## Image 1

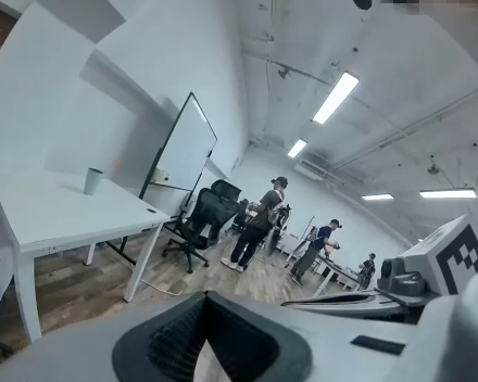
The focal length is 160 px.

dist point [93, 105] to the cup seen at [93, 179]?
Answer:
About 0.642 m.
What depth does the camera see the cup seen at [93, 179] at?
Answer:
Looks like 0.557 m.
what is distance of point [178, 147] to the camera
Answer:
I'd estimate 1.497 m.
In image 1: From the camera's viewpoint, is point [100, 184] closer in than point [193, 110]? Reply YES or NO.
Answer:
YES.
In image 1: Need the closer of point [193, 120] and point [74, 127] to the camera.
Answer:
That's point [74, 127].
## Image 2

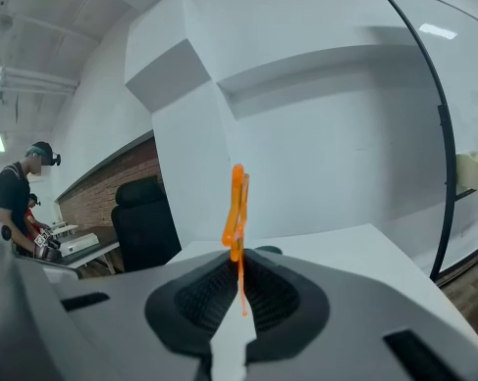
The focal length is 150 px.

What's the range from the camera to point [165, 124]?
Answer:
I'd say 0.657 m.
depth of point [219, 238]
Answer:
Roughly 0.678 m from the viewpoint.
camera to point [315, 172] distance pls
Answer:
Around 0.654 m.
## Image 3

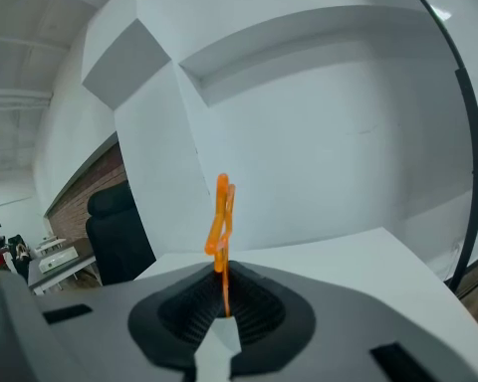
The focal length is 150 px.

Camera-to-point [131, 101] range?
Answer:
0.486 m from the camera.
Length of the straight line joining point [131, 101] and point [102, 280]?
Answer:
roughly 0.999 m
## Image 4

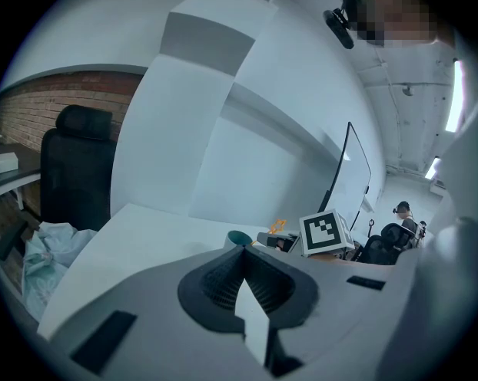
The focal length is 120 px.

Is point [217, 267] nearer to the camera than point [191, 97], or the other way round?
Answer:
Point [217, 267] is closer.
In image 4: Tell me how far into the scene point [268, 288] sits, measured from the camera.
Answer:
I'd estimate 0.066 m.
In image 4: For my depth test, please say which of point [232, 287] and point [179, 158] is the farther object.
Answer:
My answer is point [179, 158].
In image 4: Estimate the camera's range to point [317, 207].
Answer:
I'd say 1.180 m.
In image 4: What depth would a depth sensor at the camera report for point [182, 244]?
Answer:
I'd estimate 0.351 m.
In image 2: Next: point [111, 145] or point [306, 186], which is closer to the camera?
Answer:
Point [306, 186] sits closer.
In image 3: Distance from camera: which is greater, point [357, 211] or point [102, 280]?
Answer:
Point [102, 280] is further.
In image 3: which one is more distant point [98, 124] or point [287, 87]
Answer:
point [98, 124]
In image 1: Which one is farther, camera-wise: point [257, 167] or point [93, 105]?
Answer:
point [257, 167]
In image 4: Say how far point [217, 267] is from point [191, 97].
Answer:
0.587 m
